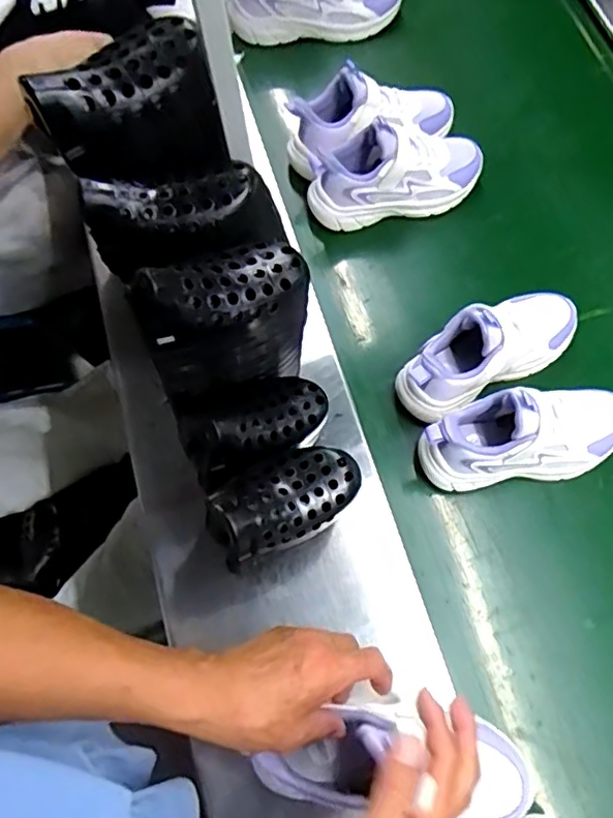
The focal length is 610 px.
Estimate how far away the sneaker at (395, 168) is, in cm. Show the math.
Edge pixels: (307, 191), (484, 157)
Actual size across the line of sight: about 22.7 cm
Apparent size = sqrt((484 - 307)^2 + (191 - 157)^2) = 180 px
Depth = focal length * actual size / apparent size = 610 * 22.7 / 180 = 76.9 cm
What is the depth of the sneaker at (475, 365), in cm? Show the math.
Edge pixels: (395, 391), (574, 305)
Actual size across the line of sight: about 22.3 cm
Apparent size = sqrt((574 - 395)^2 + (391 - 305)^2) = 199 px
Depth = focal length * actual size / apparent size = 610 * 22.3 / 199 = 68.4 cm
